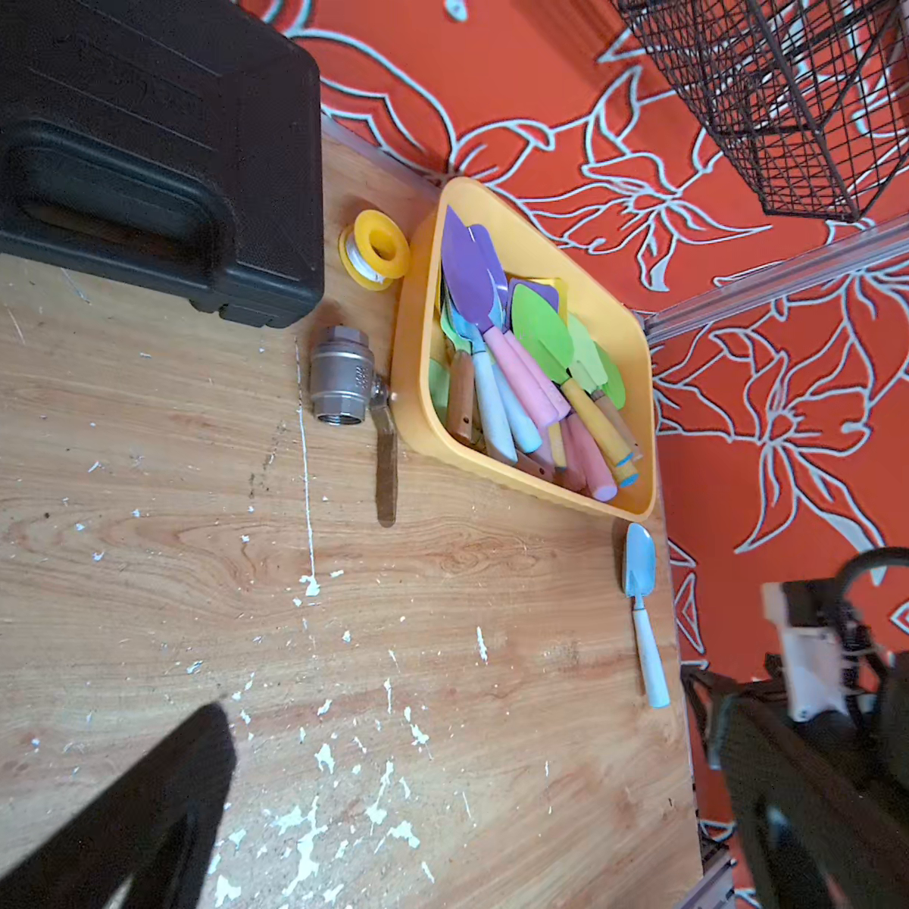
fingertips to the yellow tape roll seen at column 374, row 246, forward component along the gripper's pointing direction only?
418 millimetres

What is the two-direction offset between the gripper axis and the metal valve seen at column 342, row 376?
Left by 94 millimetres, down by 40 millimetres

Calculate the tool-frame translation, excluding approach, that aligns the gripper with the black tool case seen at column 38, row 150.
Left by 216 millimetres, up by 94 millimetres

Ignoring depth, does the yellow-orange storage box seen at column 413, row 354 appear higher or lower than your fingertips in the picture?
Higher

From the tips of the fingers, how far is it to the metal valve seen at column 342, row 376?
301 millimetres

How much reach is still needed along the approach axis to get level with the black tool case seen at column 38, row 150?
223 millimetres

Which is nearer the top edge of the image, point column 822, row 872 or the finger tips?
The finger tips

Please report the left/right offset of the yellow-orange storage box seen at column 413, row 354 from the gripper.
Left by 46 millimetres

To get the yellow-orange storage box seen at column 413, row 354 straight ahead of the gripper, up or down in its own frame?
Down

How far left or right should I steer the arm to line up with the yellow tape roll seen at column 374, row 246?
Left by 89 millimetres

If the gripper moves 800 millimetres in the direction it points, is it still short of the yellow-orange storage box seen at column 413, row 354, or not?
No

